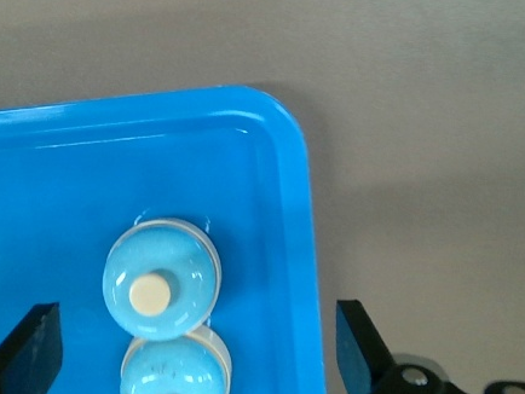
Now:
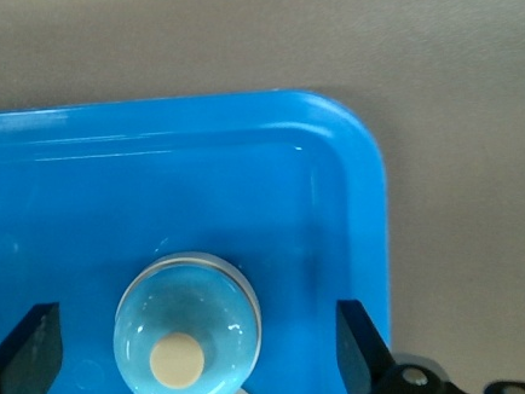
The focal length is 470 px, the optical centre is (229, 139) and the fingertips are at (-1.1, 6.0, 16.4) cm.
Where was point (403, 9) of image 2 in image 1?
[324, 19]
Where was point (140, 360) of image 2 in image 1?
[123, 299]
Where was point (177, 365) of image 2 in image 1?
[150, 298]
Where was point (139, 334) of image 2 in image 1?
[122, 278]
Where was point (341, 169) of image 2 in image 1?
[272, 147]
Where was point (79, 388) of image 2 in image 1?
[78, 333]
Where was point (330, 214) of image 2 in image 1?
[269, 186]
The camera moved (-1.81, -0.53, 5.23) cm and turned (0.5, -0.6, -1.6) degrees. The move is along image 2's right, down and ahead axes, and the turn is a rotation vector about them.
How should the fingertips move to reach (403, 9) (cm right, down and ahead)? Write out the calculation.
Match in image 1: (324, 19)
Lens distortion: small
With the camera's turn undone = (324, 19) rotated by (-0.5, 0.6, 1.6) degrees = (332, 26)
Parallax in x = 332 − 403 = -71 px
Pixels from centre = 332 − 229 = 103 px
Depth = (focal length × move right − pixels from centre × move ahead) ÷ parallax = (470 × (-1.81) − 103 × 5.23) ÷ (-71) = (-850.7 − 538.69) ÷ (-71) = -1389.39 ÷ (-71) = 19.6 cm
Right of the camera = (x − centre x) × depth ÷ focal length = (403 − 229) × 19.6 ÷ 470 = 7.3 cm
Down from the camera = (y − centre y) × depth ÷ focal length = (9 − 139) × 19.6 ÷ 470 = -5.4 cm
Offset = (right, down, depth) − fingertips = (7.3, -5.4, 19.6) − (-1.1, 6.0, 16.4) = (8.4, -11.4, 3.2) cm
Would the fingertips close on that exact spot? no
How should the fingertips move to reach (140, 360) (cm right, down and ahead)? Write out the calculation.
Match in image 1: (123, 299)
Lens distortion: small
With the camera's turn undone = (123, 299) rotated by (-0.5, 0.6, 1.6) degrees = (123, 300)
Parallax in y = 300 − 360 = -60 px
Pixels from centre = 300 − 139 = 161 px
Depth = (focal length × move down − pixels from centre × move ahead) ÷ parallax = (470 × (-0.53) − 161 × 5.23) ÷ (-60) = (-249.1 − 842.03) ÷ (-60) = -1091.13 ÷ (-60) = 18.2 cm
Right of the camera ≈ -3.5 cm
Down from the camera ≈ 8.7 cm
Offset = (right, down, depth) − fingertips = (-3.5, 8.7, 18.2) − (-1.1, 6.0, 16.4) = (-2.4, 2.7, 1.8) cm
Would the fingertips close on that exact spot? no
